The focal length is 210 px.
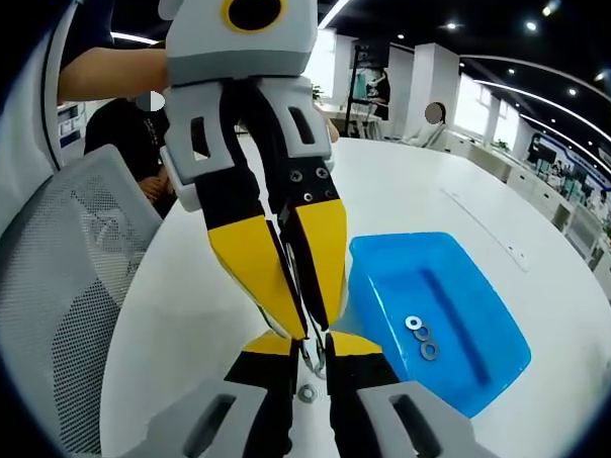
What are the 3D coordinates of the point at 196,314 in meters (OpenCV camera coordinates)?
(-0.101, 0.078, 0.167)

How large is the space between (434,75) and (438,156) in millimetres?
3596

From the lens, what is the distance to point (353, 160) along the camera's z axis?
1.792 ft

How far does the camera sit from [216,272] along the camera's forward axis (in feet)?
0.694

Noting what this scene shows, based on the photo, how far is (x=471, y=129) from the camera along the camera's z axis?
3507 mm

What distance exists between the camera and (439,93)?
2860mm

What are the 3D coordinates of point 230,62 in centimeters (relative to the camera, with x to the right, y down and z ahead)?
(-3.9, -8.4, 7.8)

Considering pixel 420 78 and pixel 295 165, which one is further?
pixel 420 78

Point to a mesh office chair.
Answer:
(79, 283)

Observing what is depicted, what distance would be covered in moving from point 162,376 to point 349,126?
2394mm

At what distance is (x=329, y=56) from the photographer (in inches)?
120.35

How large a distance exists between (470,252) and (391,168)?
0.333 meters

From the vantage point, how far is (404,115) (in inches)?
148.37

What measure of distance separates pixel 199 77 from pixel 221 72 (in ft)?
0.037

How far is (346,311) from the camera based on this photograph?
182mm

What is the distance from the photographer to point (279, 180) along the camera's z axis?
8.5 cm

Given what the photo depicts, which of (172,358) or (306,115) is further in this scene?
(172,358)

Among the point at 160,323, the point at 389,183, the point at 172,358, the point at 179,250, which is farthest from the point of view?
the point at 389,183
